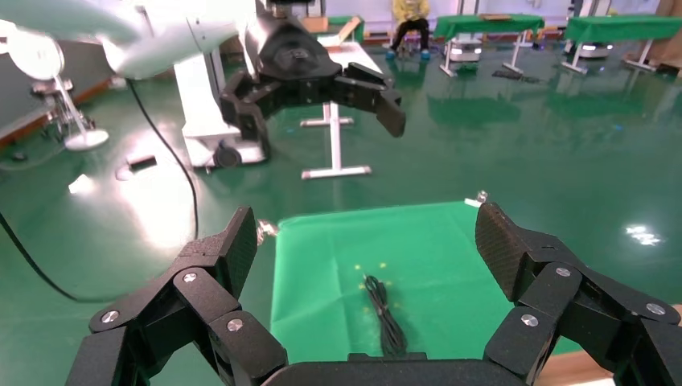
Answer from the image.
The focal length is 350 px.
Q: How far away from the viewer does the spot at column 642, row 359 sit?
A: That's 0.080m.
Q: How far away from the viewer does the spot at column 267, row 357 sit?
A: That's 0.074m.
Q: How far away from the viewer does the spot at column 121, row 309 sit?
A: That's 0.090m.
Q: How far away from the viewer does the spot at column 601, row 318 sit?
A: That's 0.091m.
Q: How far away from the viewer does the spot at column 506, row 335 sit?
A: That's 0.076m.
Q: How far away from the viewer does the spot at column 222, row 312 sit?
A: That's 0.087m.
